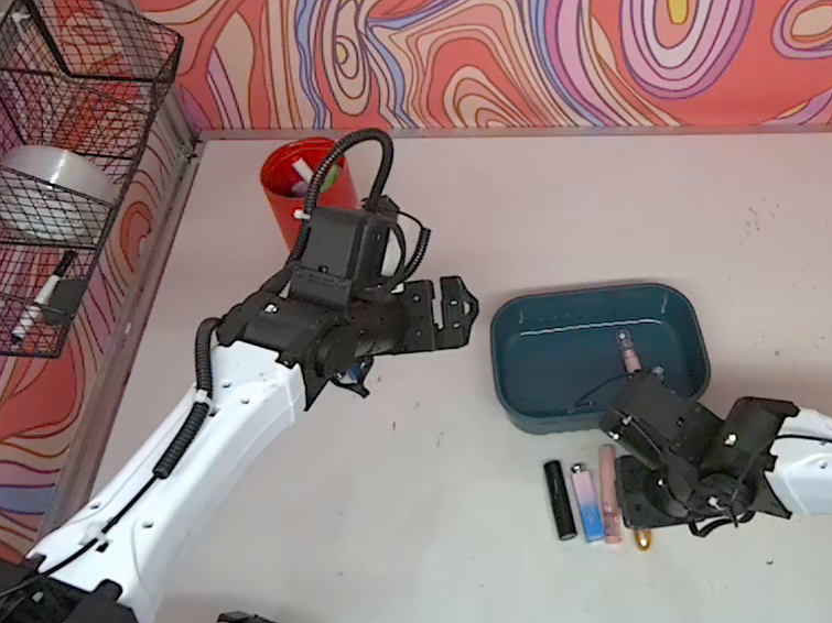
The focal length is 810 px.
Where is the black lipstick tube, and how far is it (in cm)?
(562, 509), 85.8 cm
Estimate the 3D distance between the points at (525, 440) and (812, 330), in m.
0.395
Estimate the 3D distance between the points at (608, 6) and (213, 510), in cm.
83.0
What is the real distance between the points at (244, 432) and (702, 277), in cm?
68.7
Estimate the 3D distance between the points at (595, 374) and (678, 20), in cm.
50.7
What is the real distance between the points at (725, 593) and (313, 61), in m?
0.867
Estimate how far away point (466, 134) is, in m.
1.261
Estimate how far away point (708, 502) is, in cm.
62.4
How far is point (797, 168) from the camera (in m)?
1.211
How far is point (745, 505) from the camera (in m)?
0.596
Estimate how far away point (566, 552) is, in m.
0.845
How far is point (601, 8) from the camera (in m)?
1.114
